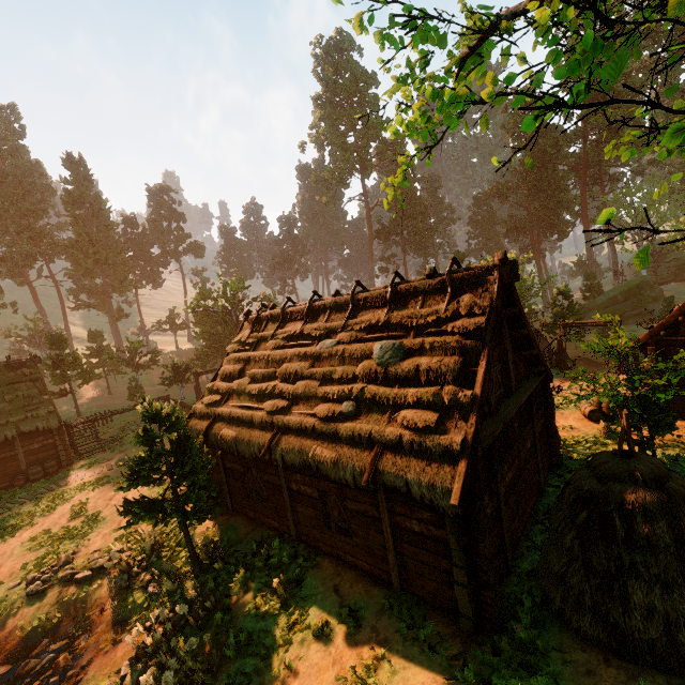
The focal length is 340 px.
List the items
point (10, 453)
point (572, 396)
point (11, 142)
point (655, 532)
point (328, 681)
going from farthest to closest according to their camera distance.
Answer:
point (11, 142), point (10, 453), point (572, 396), point (328, 681), point (655, 532)

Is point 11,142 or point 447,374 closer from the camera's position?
point 447,374

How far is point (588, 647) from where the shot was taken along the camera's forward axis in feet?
20.1

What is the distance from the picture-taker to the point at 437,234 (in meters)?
64.4

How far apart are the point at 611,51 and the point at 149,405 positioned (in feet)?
42.5

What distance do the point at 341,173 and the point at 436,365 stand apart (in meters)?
63.9

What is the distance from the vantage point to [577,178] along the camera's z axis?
5541 centimetres

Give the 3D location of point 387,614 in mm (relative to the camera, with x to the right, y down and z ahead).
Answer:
(1082, 6481, 8148)

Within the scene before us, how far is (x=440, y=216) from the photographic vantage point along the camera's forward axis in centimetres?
6575

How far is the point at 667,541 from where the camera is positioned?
18.4 feet

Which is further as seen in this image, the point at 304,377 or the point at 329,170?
the point at 329,170

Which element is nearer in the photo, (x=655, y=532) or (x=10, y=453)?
(x=655, y=532)

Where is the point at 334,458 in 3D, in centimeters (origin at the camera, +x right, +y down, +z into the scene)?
(-21, 303, 895)

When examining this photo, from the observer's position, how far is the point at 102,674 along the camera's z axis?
9.41 m

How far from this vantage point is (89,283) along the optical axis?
199 ft

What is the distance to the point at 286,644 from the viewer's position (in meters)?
8.08

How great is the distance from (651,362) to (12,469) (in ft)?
119

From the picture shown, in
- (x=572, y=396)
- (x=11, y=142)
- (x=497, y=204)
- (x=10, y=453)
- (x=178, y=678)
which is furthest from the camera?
(x=497, y=204)

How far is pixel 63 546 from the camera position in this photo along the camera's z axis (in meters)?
14.6

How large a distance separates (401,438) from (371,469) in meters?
1.00

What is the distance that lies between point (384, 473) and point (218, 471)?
9.18 meters

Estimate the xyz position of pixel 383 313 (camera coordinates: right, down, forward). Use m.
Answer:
(1.33, -0.95, 11.02)

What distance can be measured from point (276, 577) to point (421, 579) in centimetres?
470
